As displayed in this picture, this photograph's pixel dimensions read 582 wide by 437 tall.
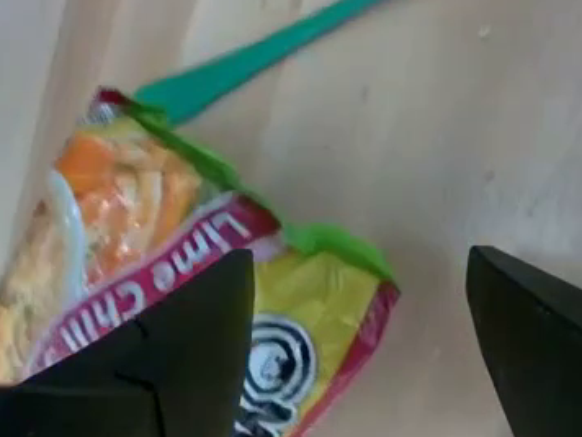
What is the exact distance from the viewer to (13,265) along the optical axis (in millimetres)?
157

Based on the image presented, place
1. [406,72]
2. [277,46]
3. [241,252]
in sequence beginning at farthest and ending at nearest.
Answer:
[277,46] → [406,72] → [241,252]

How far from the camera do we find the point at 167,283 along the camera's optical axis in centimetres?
13.4

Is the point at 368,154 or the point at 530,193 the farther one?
the point at 368,154

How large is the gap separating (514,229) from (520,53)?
0.045m

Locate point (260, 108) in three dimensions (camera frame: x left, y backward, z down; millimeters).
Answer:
(10, -174, -36)

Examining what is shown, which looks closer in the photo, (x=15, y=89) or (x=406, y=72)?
(x=406, y=72)

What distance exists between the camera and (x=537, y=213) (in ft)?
0.417

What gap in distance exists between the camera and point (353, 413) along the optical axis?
0.491 feet

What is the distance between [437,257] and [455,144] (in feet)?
0.100

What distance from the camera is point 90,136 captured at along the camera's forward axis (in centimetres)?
15.1

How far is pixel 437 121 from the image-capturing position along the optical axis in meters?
0.142

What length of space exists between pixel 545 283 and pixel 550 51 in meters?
0.072

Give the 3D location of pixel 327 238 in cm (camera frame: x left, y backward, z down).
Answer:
(-0.9, -12.7, 0.4)

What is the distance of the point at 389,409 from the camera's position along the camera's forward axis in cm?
14.4

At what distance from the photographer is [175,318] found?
0.250ft

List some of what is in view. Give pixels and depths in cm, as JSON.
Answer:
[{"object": "packet", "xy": [290, 303], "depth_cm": 12.3}, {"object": "green handle", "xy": [290, 43], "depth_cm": 16.8}]
